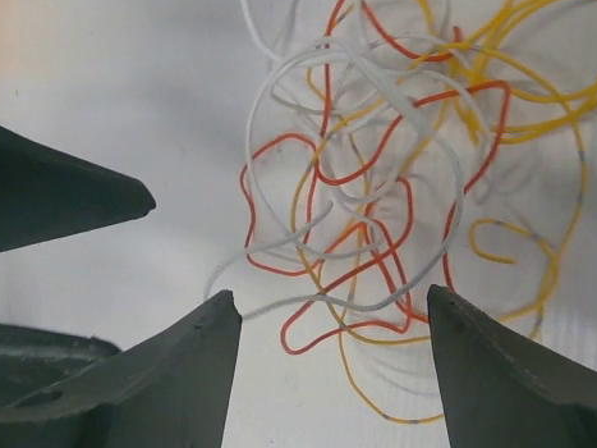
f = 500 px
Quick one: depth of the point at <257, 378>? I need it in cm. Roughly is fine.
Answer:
Around 28 cm.
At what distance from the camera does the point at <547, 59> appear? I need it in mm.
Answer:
Around 155 mm.
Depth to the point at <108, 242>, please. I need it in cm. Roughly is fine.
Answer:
Around 36 cm.
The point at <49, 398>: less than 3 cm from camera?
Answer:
Nope.
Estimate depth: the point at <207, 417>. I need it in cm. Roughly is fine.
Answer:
Around 11 cm.
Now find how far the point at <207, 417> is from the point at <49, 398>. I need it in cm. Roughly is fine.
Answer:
Around 4 cm.
